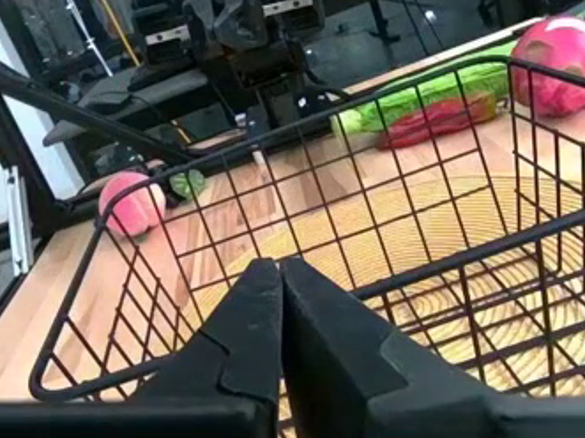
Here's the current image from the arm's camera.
- which one closer to camera, pixel column 301, row 408 or pixel column 357, row 368?
Options: pixel column 357, row 368 | pixel column 301, row 408
- pixel column 357, row 368
- Which is nearer to the camera, would you say: pixel column 354, row 272 or pixel column 566, row 115?
Options: pixel column 566, row 115 | pixel column 354, row 272
- pixel column 354, row 272
- 0.3 m: is pixel column 165, row 195 farther than that from the camera?
Options: Yes | No
- Yes
- How far away from the viewer does pixel column 96, row 315 sit?
Options: 0.524 m | 0.821 m | 0.334 m
- 0.524 m
- Has pixel column 564, row 161 got more than 0.9 m of space between it and the camera?
Options: No | Yes
- No
